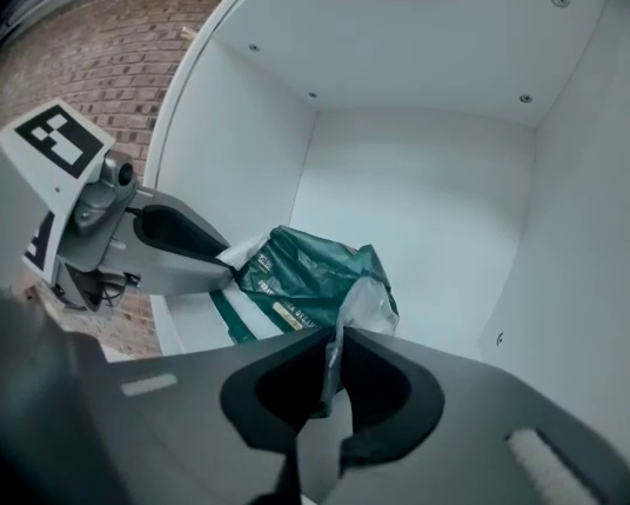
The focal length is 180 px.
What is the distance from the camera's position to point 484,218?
0.155 metres

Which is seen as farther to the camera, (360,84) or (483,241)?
(360,84)

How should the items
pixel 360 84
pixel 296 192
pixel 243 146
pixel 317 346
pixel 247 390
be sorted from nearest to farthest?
pixel 247 390 < pixel 317 346 < pixel 360 84 < pixel 243 146 < pixel 296 192

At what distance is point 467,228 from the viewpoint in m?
0.171

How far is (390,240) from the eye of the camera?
0.237m

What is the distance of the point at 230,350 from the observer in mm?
72

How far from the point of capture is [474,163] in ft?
0.500

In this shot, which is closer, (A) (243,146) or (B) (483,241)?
(B) (483,241)

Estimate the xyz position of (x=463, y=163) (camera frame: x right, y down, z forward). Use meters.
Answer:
(0.185, -0.112, 0.161)

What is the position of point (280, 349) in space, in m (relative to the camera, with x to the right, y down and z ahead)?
(-0.017, 0.045, 0.078)

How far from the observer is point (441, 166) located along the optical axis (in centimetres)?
18.0

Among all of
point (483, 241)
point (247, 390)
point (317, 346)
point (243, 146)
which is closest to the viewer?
point (247, 390)

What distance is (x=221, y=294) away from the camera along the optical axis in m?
0.156

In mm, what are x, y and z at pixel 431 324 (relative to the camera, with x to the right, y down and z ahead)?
(159, 103, 207)

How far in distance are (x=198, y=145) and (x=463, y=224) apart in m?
0.353

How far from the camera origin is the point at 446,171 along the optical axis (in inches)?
7.00

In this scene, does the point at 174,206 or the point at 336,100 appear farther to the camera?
the point at 336,100

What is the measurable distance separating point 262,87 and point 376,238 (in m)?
0.293

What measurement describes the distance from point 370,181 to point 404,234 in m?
0.096

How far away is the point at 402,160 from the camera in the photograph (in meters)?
0.212

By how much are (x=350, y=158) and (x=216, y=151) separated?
203 millimetres

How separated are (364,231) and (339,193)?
7.9cm

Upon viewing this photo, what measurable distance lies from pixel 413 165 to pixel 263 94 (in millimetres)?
251
